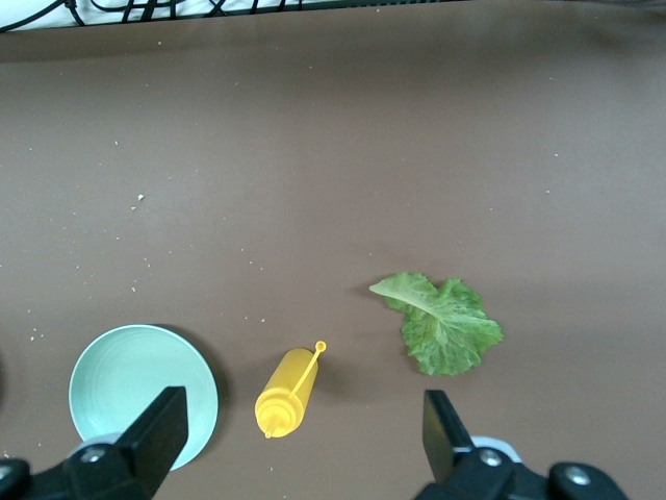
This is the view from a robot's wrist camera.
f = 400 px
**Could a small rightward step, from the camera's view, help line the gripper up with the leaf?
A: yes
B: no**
A

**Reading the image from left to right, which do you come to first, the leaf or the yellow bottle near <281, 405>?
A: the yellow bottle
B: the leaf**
A

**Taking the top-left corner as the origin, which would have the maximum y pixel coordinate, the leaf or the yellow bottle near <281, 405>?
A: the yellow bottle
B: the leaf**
A

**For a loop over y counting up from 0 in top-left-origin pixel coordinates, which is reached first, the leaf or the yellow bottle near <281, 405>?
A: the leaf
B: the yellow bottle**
A

